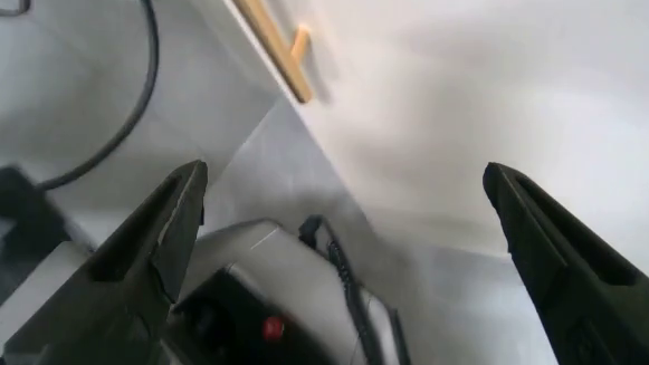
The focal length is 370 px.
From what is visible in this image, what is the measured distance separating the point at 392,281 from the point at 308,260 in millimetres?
168

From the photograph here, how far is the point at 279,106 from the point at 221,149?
0.185 meters

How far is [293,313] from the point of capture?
0.649 meters

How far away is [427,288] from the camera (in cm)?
67.9

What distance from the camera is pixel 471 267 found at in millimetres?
655

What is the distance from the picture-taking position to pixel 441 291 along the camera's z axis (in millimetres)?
667

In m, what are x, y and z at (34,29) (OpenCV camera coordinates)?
(-0.424, -0.224, 0.522)

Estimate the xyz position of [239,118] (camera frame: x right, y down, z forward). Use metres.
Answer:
(-0.205, -0.154, 0.879)

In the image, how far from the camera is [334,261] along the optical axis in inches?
28.28

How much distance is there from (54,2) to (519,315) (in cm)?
87.0

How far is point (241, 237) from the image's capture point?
0.713 metres

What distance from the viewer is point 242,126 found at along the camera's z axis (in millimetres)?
898

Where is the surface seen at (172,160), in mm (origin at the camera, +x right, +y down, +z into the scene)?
(-347, -51, 826)

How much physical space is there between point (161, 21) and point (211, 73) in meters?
0.150

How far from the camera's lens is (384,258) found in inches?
28.74

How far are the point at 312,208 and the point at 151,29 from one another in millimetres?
472

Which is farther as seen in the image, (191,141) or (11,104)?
(191,141)

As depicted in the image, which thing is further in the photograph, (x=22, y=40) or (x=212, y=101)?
(x=212, y=101)

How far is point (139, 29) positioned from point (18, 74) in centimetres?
19.1

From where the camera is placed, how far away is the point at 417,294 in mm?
683
